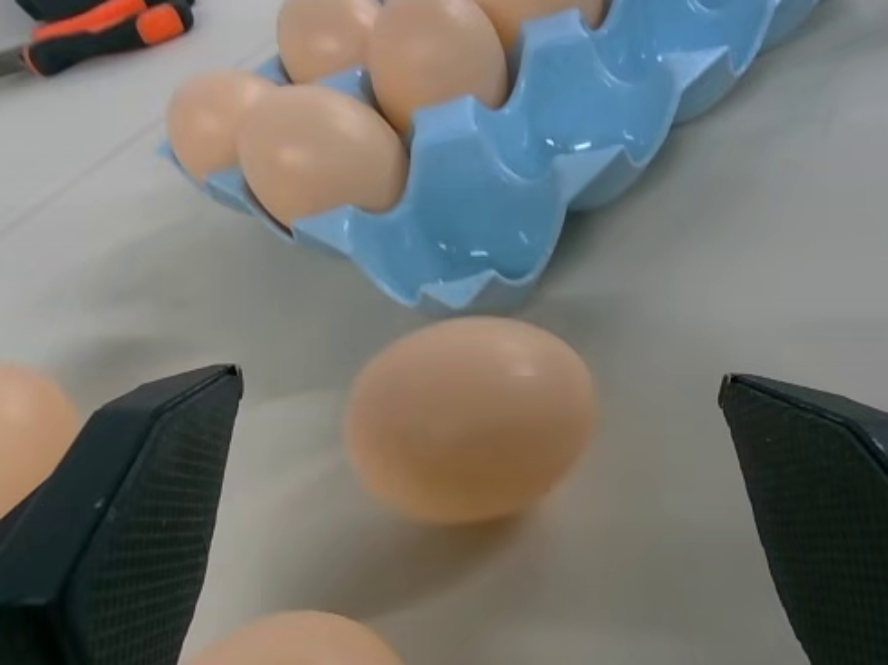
The egg at (472, 416) or the carton at (487, 201): which one is nearer the camera?
egg
Jaw opening for the egg at (472, 416)? In centimetres, please.
4.7
